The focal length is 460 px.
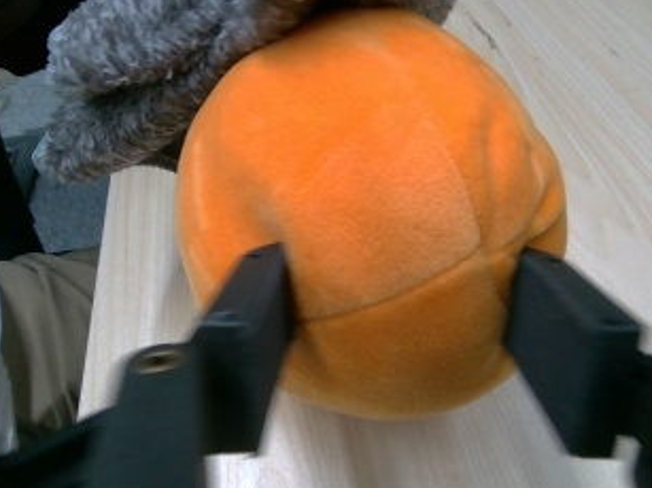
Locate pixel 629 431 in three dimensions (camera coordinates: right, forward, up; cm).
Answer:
(4.8, 7.1, -3.0)

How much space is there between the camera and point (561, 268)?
83 mm

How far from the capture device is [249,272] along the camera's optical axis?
84 millimetres

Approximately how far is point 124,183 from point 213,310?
0.212 m

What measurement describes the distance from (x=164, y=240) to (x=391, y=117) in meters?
0.171

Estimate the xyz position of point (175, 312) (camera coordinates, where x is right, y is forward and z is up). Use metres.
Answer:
(-0.066, 0.205, -0.030)

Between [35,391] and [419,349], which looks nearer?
[419,349]

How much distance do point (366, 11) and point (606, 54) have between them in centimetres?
29.3

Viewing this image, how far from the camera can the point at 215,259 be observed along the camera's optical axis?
10.0 centimetres

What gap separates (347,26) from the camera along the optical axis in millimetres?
102

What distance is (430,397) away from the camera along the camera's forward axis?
93mm

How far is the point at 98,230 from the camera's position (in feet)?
3.693

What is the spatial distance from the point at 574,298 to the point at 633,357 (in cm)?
1.2

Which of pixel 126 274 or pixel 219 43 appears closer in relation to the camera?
pixel 219 43

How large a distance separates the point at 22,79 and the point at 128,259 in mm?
1652

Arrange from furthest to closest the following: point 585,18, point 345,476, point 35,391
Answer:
point 585,18 → point 35,391 → point 345,476

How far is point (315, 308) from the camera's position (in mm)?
89

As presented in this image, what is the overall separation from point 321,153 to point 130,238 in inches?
6.80

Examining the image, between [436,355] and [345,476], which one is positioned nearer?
[436,355]

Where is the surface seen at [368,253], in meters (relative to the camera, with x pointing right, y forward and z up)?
(0.008, 0.085, -0.002)

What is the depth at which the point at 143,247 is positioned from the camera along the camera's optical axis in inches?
9.03

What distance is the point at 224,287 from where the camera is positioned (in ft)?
0.260

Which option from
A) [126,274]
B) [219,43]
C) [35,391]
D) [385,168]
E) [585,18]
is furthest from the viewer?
[585,18]
